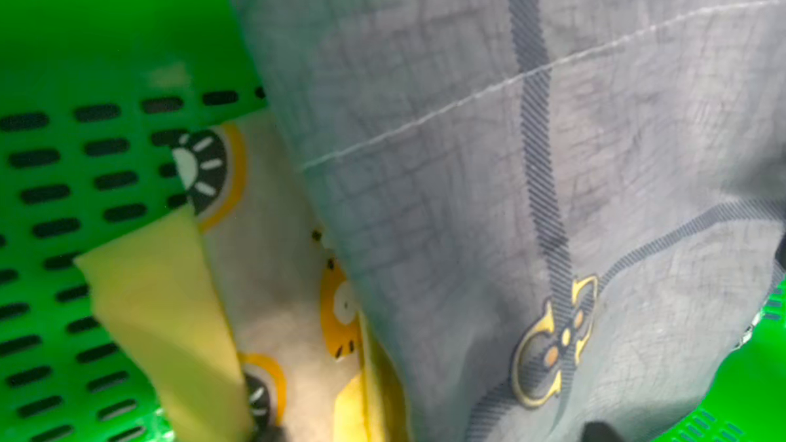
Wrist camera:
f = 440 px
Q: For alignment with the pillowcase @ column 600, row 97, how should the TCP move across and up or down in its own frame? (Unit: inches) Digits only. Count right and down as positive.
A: (1.4, -2.2)
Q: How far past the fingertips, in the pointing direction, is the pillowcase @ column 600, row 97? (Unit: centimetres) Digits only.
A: 3.2
